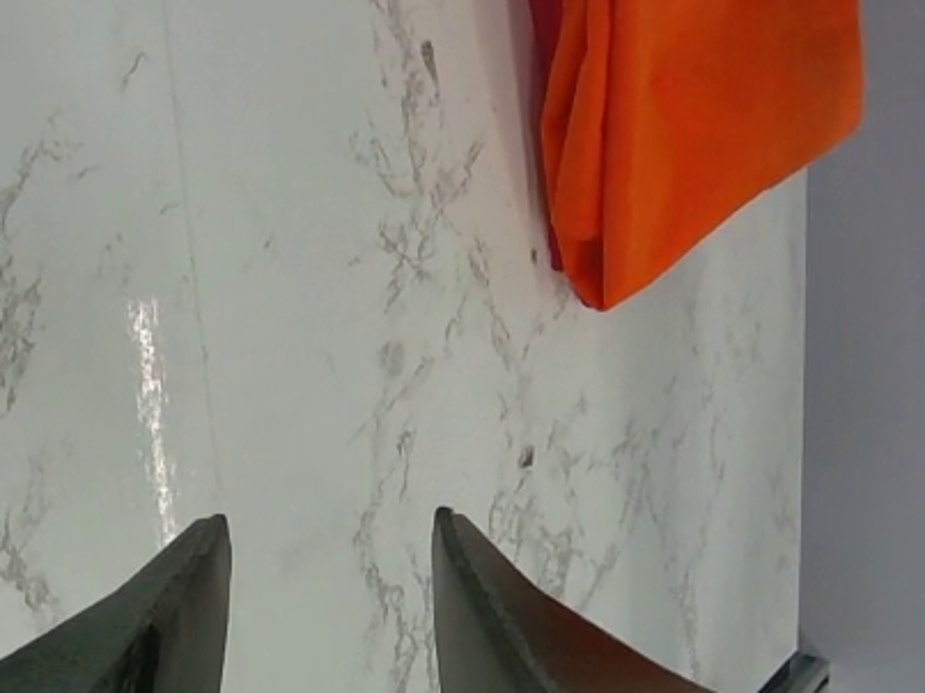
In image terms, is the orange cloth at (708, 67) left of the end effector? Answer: No.
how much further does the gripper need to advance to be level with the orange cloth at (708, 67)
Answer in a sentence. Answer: Only counting the approach direction, the orange cloth at (708, 67) is forward of the fingertip plane by 270 mm.
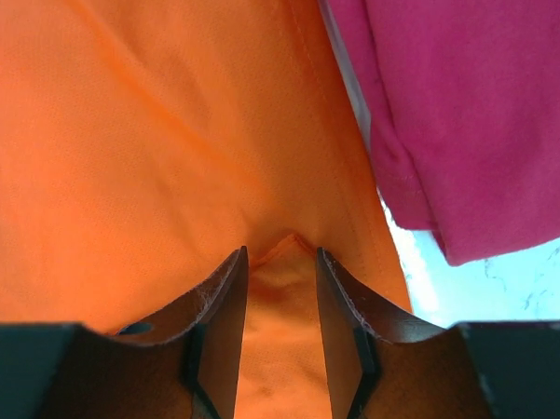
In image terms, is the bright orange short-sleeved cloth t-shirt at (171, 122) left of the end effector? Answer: Yes.
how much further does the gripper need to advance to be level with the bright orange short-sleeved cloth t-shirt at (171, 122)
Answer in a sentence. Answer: Only counting the approach direction, the bright orange short-sleeved cloth t-shirt at (171, 122) is forward of the fingertip plane by 41 mm.
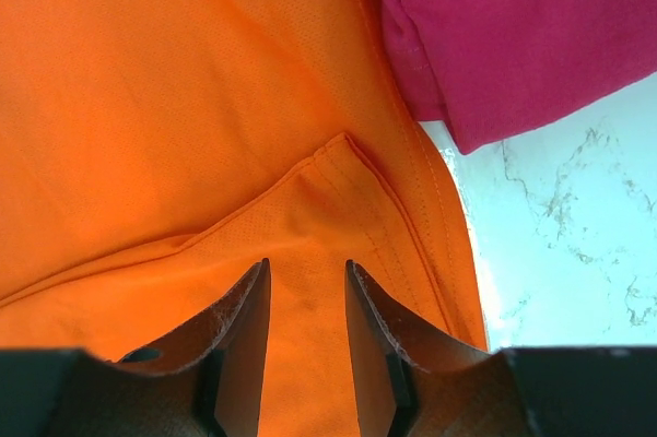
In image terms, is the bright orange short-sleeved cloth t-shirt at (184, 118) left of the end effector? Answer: Yes.
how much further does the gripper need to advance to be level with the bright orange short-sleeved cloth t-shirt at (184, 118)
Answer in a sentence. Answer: Only counting the approach direction, the bright orange short-sleeved cloth t-shirt at (184, 118) is forward of the fingertip plane by 72 mm.
